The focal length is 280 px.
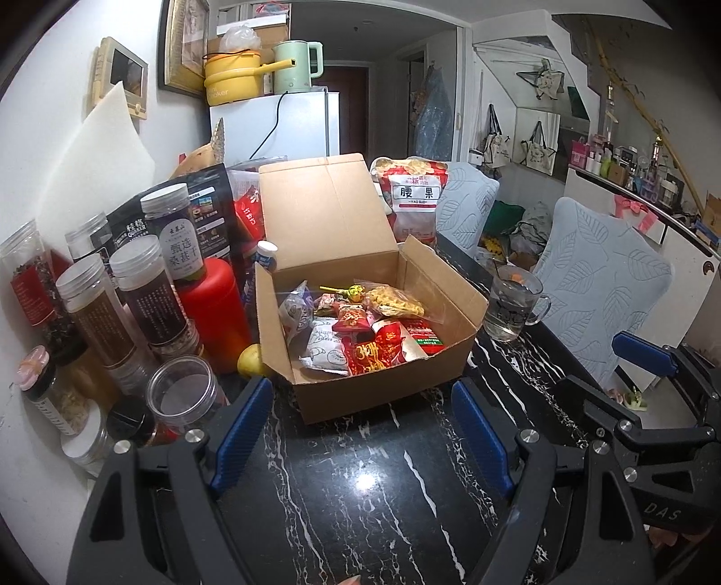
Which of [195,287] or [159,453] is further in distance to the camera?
[195,287]

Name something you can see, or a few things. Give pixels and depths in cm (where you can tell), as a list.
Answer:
- red canister (212, 306): 30.8 cm
- lemon (250, 360): 34.0 cm
- open clear jar (185, 394)
- open cardboard box (374, 396): 31.8 cm
- large cashew bag (415, 198): 57.9 cm

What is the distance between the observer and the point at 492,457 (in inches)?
2.83

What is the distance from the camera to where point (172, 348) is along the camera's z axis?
250 millimetres

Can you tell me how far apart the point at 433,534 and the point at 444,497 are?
4.7 centimetres

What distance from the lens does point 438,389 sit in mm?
362

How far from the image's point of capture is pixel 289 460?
0.916 feet

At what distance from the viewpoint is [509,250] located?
6.337ft

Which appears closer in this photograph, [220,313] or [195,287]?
[195,287]

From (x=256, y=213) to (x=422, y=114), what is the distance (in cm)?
207.2

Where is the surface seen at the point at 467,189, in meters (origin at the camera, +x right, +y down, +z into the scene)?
(0.336, -0.358, 0.763)

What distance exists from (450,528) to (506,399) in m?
0.201

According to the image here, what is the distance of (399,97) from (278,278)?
3.340m

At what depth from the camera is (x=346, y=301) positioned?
442 millimetres

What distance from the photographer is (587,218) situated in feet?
1.928

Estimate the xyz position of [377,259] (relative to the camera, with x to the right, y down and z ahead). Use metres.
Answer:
(0.032, -0.081, 0.497)

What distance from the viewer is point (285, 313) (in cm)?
38.1
